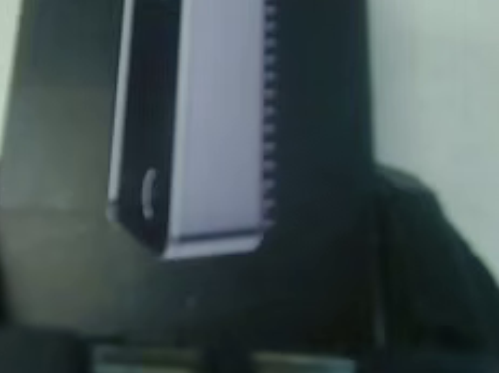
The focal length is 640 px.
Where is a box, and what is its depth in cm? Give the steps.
Pixel: (184, 180)
Edge pixels: (20, 29), (365, 45)
Span in pixels = sqrt((365 - 20)**2 + (45 - 29)**2) = 345 px
Physical span ~ 5.5 cm
Distance = focal length * physical span / span in pixels = 640 * 5.5 / 345 = 10.2 cm
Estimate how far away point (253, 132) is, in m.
0.096
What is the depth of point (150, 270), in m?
0.089
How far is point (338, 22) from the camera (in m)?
0.102
